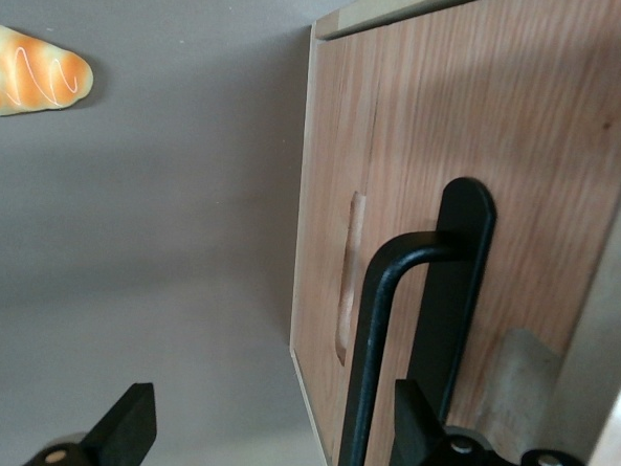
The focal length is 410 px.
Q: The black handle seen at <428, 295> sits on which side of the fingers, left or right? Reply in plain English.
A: With respect to the fingers, the black handle seen at <428, 295> is located on the right.
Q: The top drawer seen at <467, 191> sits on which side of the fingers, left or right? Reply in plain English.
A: With respect to the fingers, the top drawer seen at <467, 191> is located on the right.
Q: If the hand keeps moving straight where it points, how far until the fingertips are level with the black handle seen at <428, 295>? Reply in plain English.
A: Along where the gripper points, the separation between its tips and the black handle seen at <428, 295> is 0.007 metres.
